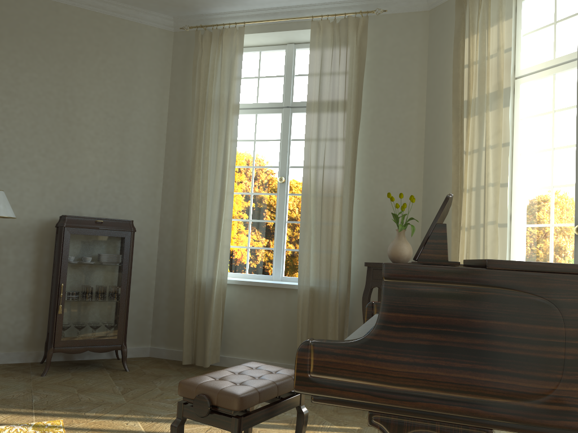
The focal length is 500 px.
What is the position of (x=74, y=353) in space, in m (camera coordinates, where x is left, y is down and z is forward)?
(1.88, 1.20, 4.39)

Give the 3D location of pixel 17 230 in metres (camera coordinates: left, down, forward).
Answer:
(2.55, 0.13, 4.69)

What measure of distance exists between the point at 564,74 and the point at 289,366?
3392 millimetres

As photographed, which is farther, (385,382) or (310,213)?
(310,213)

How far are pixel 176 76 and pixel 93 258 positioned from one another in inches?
85.6

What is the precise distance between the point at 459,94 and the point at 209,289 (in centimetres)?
282

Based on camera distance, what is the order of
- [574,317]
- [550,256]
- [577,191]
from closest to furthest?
[574,317] < [577,191] < [550,256]

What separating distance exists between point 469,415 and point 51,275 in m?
4.43

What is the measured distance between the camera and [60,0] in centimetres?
492

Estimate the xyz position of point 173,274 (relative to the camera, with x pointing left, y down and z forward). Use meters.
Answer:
(1.20, 0.61, 5.22)

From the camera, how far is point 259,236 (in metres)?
5.31

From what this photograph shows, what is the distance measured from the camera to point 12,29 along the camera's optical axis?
15.5ft

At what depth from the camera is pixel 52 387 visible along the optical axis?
3.94 meters

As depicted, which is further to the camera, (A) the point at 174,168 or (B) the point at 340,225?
(A) the point at 174,168

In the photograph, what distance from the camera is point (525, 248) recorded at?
155 inches

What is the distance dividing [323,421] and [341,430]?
0.19 meters

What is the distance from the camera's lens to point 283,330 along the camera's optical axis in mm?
4826

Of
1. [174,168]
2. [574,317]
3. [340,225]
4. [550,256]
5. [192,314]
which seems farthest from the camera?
[174,168]

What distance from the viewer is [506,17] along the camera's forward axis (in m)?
3.68

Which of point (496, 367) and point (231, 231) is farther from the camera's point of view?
point (231, 231)

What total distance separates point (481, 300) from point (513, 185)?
303 cm

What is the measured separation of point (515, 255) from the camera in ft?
13.1

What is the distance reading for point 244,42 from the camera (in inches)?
213
